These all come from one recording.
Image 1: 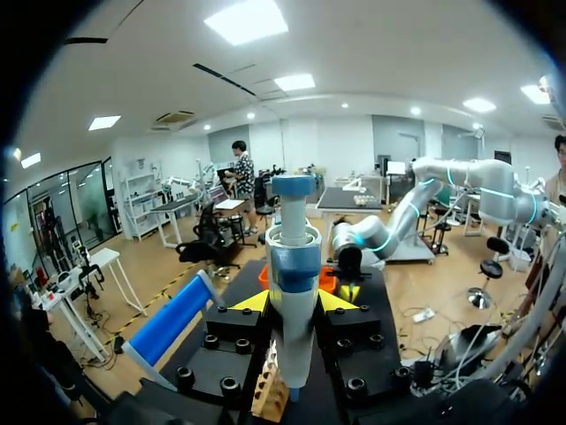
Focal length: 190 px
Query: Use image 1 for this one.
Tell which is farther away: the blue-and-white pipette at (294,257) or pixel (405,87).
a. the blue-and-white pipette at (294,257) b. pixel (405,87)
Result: b. pixel (405,87)
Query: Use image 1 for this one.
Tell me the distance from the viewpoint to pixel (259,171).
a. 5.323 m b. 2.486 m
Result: a. 5.323 m
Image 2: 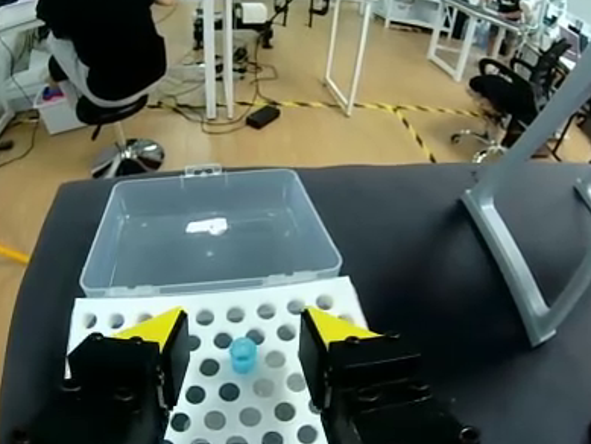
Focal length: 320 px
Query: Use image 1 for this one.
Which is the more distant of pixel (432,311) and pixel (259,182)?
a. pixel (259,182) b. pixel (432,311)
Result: a. pixel (259,182)
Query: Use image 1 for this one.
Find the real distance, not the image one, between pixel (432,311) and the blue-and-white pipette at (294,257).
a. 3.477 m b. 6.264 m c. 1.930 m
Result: c. 1.930 m
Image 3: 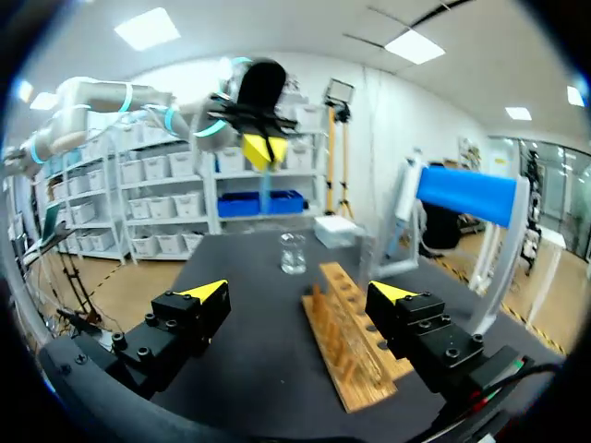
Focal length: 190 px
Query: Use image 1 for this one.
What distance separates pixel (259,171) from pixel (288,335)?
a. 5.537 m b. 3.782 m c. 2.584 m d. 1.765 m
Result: a. 5.537 m
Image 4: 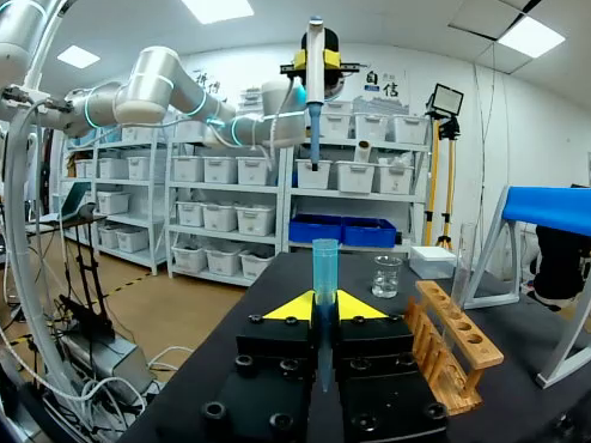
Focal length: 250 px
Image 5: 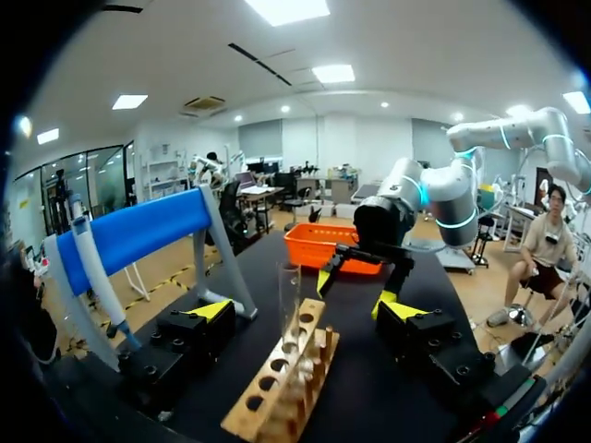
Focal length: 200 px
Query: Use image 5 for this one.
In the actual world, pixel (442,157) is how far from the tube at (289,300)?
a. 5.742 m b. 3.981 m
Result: a. 5.742 m
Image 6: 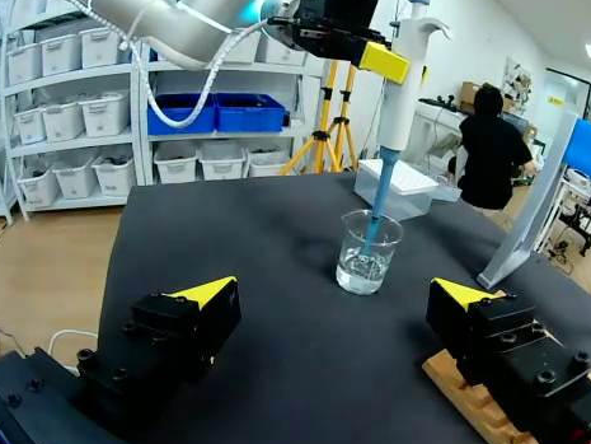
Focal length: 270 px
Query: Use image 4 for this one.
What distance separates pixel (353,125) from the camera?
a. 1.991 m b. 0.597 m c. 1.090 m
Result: a. 1.991 m
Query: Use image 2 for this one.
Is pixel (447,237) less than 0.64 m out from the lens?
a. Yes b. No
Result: a. Yes
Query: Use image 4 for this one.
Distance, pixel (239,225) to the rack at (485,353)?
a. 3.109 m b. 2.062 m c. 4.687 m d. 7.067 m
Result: b. 2.062 m
